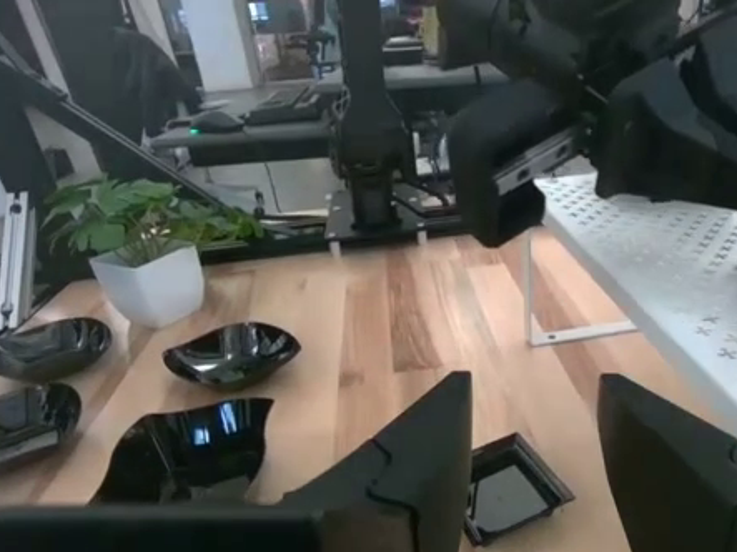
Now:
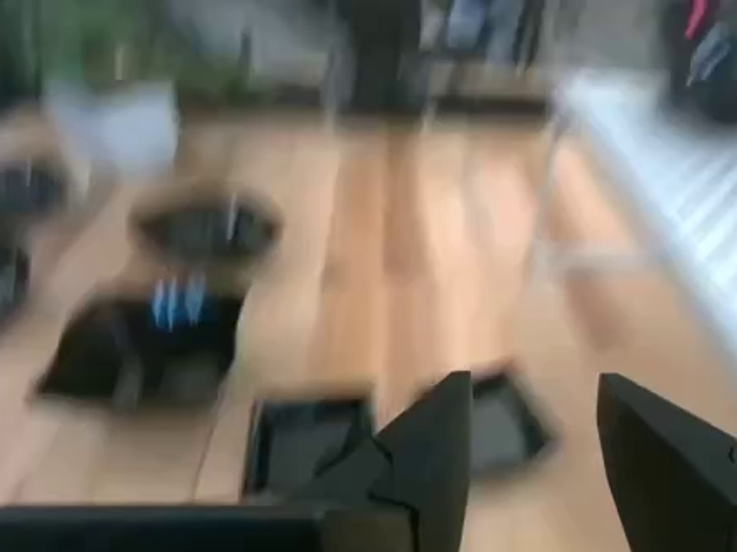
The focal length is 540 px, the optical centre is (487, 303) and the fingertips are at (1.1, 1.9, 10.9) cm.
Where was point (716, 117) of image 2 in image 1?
[648, 200]
